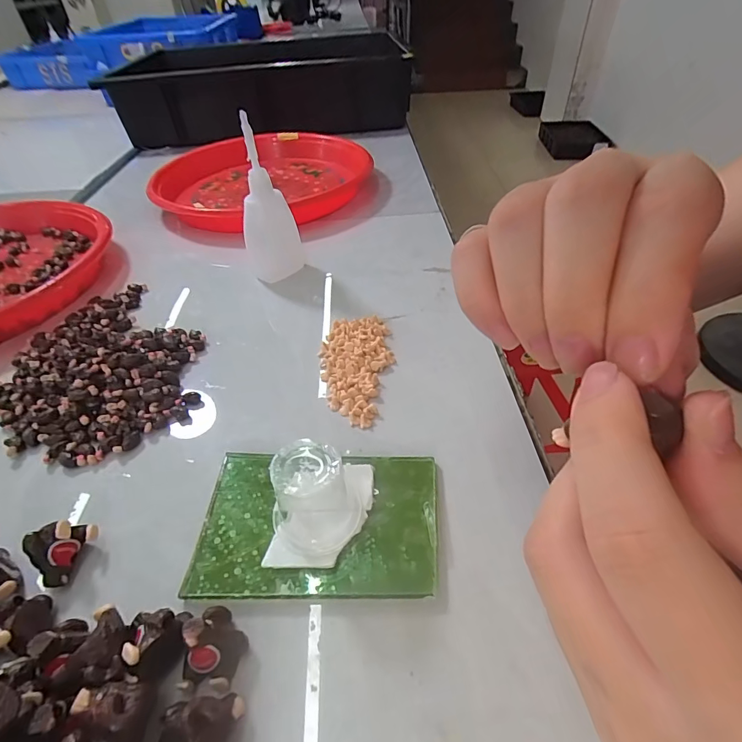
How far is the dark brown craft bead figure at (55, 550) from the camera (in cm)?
17.7
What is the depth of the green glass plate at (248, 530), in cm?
18.9
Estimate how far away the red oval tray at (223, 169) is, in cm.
48.8
